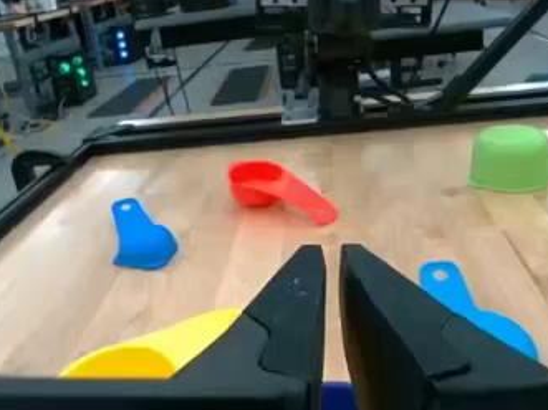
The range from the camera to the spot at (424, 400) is 6.2cm.
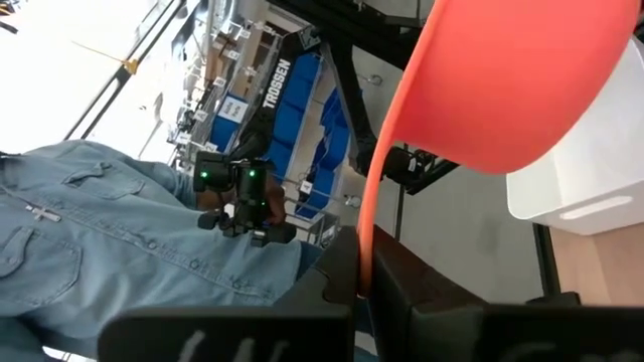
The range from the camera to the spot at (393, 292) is 6.7cm.
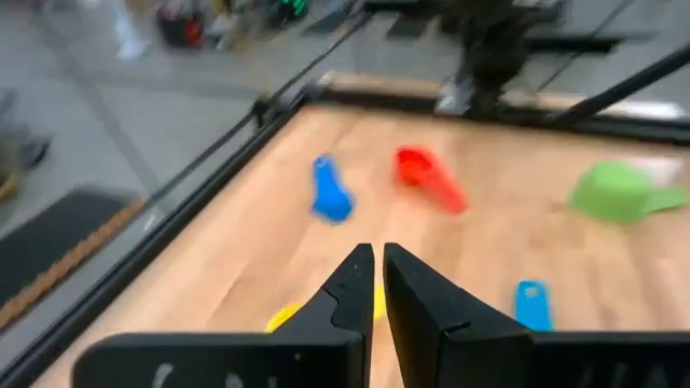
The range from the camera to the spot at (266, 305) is 36.4cm.
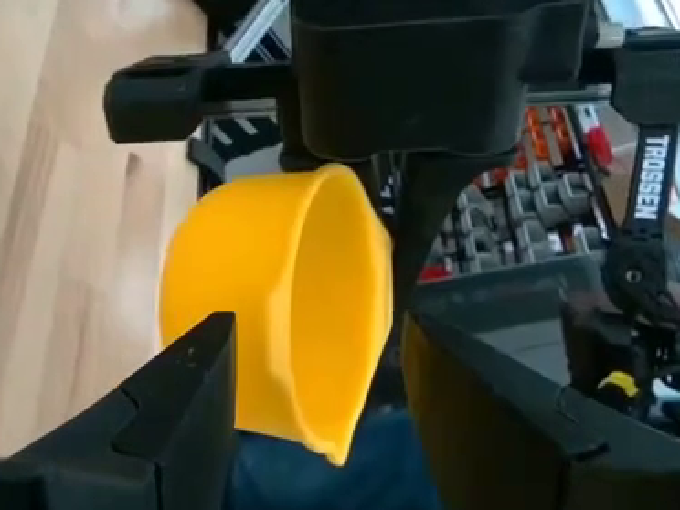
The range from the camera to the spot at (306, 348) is 17.7cm.
